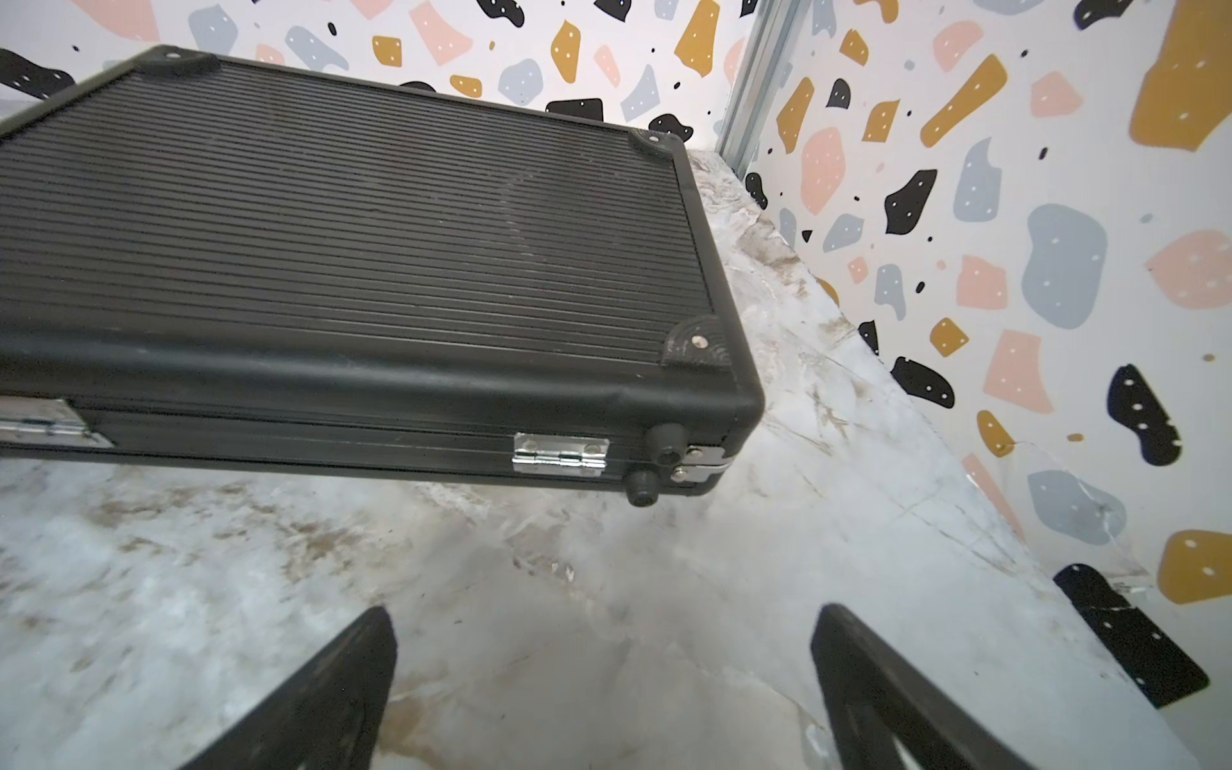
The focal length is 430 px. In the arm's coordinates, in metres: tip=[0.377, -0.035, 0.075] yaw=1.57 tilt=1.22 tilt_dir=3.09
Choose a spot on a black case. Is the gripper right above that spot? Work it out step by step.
Black case: pixel (323, 274)
Where the gripper would land: (581, 689)
Gap right in the picture ≈ -0.098 m
Gap up in the picture ≈ 0.096 m
Picture right, in the arm's axes = (cos(yaw), sin(yaw)) = (cos(1.57), sin(1.57)) = (0.001, 1.000)
Picture up, in the arm's axes = (-sin(yaw), cos(yaw)) = (-1.000, 0.001)
Move = gap right × picture right + gap up × picture up = -0.098 × (0.001, 1.000) + 0.096 × (-1.000, 0.001) = (-0.096, -0.098) m
Target = tip + move = (0.377, -0.035) + (-0.096, -0.098) = (0.281, -0.133) m
Distance to move = √((-0.096)² + (-0.098)²) = 0.137 m
Lined up (within 0.02 m)? 0.137 ≥ 0.02, so no
